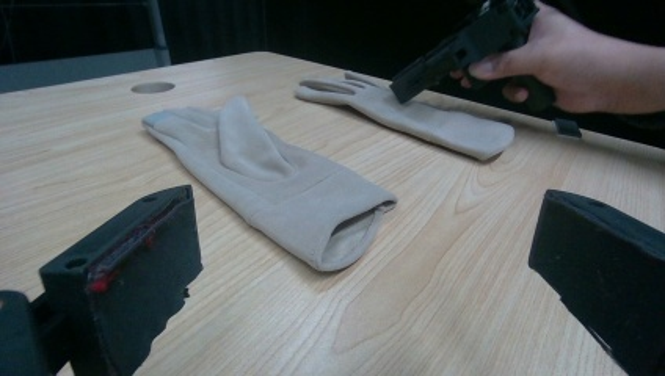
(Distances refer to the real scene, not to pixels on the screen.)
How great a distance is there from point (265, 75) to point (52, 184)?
316mm

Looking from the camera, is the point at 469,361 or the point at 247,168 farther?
the point at 247,168

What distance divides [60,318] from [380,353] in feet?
0.378

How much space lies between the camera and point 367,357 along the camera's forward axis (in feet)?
0.451

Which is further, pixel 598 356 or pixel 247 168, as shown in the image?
pixel 247 168

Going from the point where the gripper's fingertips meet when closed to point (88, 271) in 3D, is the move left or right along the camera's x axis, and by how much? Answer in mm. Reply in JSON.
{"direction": "left", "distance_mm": 50}

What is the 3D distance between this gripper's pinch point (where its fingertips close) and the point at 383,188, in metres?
0.131

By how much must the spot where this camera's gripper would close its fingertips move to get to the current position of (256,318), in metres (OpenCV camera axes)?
(-0.043, 0.050, 0.037)

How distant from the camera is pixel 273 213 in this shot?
0.708 ft

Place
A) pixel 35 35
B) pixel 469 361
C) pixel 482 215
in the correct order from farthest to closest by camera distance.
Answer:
pixel 35 35 > pixel 482 215 > pixel 469 361

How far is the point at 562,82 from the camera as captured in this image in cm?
29.4

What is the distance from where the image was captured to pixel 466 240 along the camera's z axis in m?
0.202

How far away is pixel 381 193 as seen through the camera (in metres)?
0.233

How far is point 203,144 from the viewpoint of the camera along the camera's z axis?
286 mm

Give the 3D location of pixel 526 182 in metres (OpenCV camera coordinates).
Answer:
(0.149, -0.005, 0.261)

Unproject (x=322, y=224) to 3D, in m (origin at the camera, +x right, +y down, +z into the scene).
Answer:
(-0.006, 0.022, 0.208)

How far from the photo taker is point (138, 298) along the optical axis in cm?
6.6

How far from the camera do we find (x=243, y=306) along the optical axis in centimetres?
15.6

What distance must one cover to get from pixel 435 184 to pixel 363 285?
11.7 centimetres

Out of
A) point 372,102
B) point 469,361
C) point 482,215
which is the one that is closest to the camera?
point 469,361

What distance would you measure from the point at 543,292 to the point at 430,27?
47.8 cm

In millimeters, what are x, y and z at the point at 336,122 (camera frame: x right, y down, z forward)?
(4, -67, 348)

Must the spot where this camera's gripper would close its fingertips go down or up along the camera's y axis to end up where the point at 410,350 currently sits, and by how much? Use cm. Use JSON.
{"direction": "down", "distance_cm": 6.0}

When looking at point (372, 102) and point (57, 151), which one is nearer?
point (57, 151)

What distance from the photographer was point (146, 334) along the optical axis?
69mm

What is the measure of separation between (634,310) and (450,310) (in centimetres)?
9.8

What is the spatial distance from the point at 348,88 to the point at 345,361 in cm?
32.0
